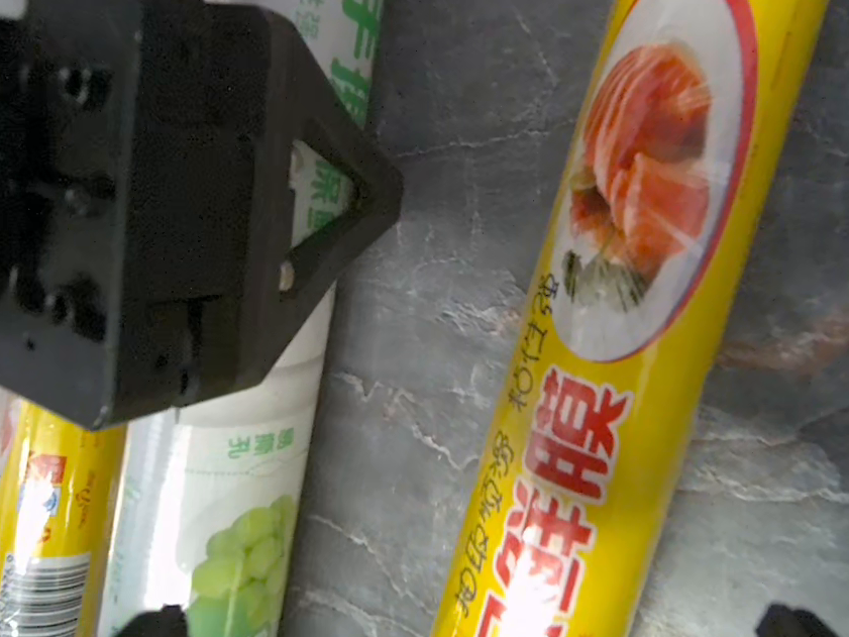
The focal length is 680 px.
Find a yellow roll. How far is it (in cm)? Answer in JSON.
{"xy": [626, 330], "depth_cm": 12.8}
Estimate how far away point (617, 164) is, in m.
0.130
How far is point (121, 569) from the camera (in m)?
0.174
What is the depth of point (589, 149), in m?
0.136
